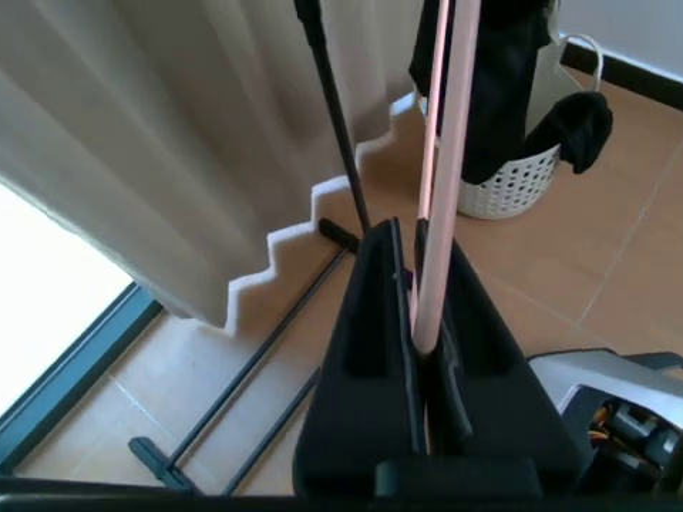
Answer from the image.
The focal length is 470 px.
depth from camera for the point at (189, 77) 87.9 centimeters.
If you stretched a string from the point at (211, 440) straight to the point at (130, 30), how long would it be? 93.0 centimeters.
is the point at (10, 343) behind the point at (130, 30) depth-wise Yes.
